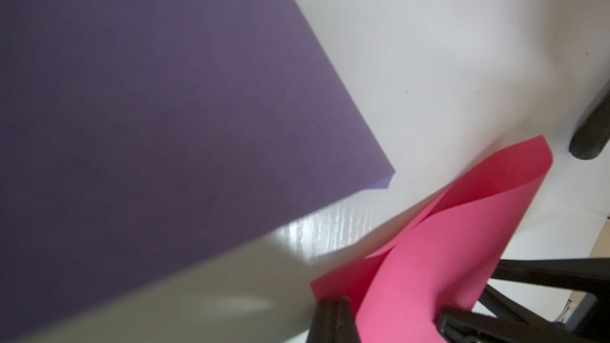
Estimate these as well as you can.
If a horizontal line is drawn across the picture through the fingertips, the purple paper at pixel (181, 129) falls above it.
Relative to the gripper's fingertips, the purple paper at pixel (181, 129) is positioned 35 mm to the left, 73 mm up and 9 mm back.
